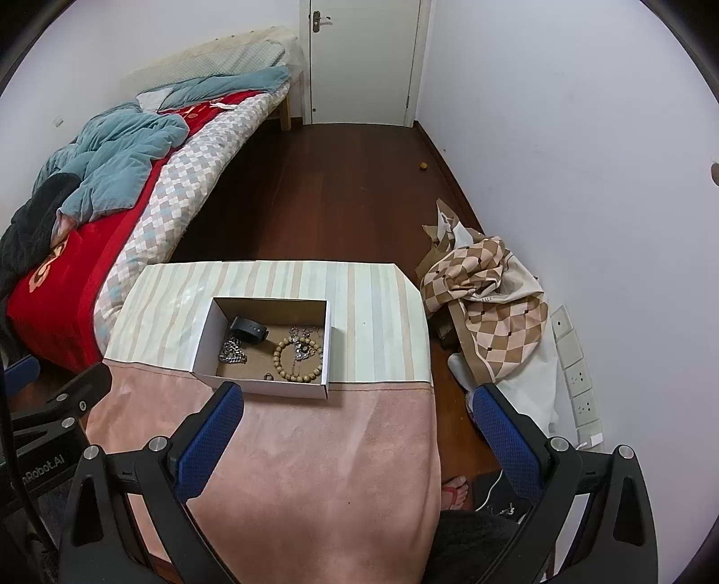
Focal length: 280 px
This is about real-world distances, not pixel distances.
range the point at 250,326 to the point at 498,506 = 81.8cm
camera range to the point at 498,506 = 56.9cm
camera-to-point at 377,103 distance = 179.9cm
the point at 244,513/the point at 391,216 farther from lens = The point at 391,216
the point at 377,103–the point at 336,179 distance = 104.1cm
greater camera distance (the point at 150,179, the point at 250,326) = The point at 150,179
